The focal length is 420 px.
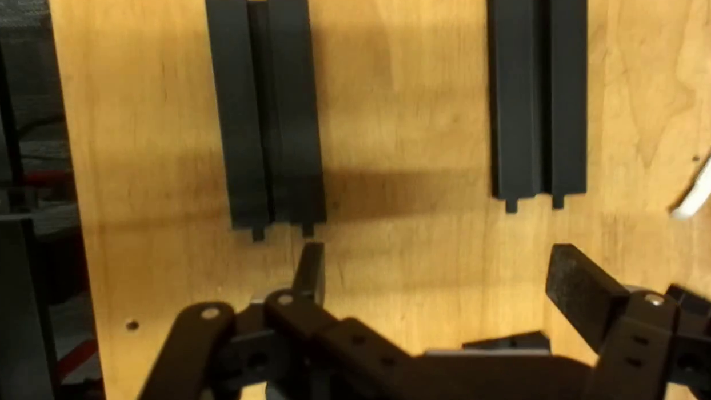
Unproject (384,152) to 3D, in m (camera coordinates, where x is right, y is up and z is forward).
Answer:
(0.020, 0.033, 0.297)

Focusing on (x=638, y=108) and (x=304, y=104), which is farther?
(x=638, y=108)

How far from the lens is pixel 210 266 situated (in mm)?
300

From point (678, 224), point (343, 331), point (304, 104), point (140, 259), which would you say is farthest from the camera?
point (678, 224)

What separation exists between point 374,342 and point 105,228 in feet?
0.88

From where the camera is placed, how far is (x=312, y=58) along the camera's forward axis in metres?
0.27

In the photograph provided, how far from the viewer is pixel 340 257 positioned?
306mm

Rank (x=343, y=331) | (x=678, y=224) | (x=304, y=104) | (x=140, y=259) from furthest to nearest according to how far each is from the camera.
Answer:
(x=678, y=224) → (x=140, y=259) → (x=304, y=104) → (x=343, y=331)

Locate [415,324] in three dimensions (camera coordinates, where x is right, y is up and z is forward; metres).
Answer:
(0.046, -0.095, 0.317)

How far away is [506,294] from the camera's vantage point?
31.9cm

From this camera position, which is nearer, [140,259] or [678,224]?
[140,259]

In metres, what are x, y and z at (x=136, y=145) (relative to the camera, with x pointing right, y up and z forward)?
(-0.148, 0.037, 0.284)

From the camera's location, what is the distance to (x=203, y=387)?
8.1 cm

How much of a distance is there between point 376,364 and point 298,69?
0.744 ft

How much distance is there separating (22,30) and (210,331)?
1334mm

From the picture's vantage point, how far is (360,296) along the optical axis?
31.1 cm

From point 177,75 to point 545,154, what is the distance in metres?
0.26

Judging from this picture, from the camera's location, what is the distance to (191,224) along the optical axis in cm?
29.5

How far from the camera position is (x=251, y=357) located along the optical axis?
0.11 meters

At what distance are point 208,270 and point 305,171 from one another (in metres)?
0.10

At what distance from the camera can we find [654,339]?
90mm

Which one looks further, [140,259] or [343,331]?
[140,259]

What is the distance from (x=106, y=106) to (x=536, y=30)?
0.961 feet
